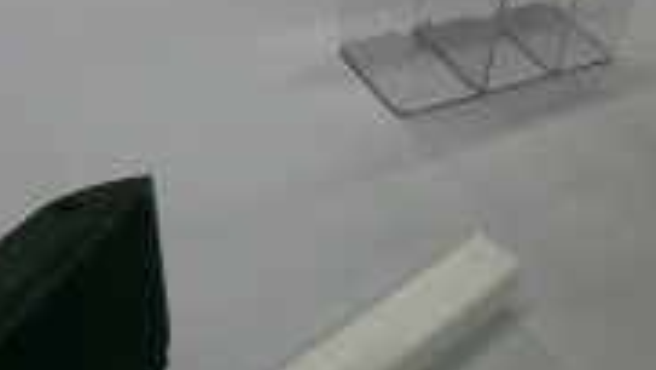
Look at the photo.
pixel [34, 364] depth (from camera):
7.0 cm
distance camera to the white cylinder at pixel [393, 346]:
21.7 cm
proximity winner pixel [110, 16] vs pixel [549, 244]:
Pixel [549, 244]
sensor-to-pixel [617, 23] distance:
35.2 cm
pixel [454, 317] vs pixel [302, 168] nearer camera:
Pixel [454, 317]
